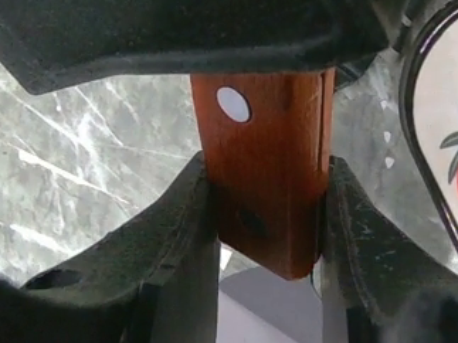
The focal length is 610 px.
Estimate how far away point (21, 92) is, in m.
0.314
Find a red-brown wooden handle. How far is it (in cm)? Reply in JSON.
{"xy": [263, 111], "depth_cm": 10.1}
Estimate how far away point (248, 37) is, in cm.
6.5
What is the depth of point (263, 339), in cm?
28.1
